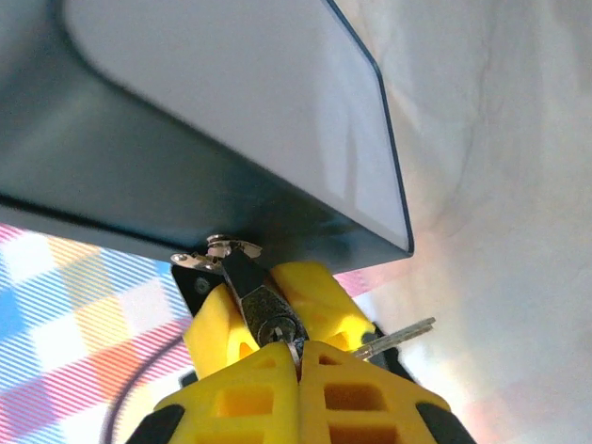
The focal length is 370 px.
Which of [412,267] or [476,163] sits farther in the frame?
[412,267]

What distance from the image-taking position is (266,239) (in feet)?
0.456

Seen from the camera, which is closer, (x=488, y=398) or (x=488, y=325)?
(x=488, y=325)

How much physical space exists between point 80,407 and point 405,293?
638 mm

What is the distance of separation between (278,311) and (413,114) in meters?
0.156

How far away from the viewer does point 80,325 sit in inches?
26.64

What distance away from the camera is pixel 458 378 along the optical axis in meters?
0.320

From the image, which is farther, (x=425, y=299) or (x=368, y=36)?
(x=425, y=299)

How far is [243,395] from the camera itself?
0.072 m

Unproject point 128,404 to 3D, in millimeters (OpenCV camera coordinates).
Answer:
(-306, 333, 665)

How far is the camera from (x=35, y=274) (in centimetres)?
68.4

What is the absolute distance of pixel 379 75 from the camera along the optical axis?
0.224 m

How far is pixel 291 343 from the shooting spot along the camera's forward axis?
88 millimetres

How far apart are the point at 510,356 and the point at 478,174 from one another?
114mm

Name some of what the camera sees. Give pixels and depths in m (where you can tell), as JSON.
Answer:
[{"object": "blue painted tin", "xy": [184, 120]}, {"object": "small black padlock", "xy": [261, 302], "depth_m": 0.099}, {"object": "silvery key blade", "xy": [400, 339]}]

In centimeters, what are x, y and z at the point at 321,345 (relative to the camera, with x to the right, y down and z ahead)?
(0.6, 2.9, 8.6)

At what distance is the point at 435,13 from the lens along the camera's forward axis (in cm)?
15.4

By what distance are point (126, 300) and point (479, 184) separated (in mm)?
669
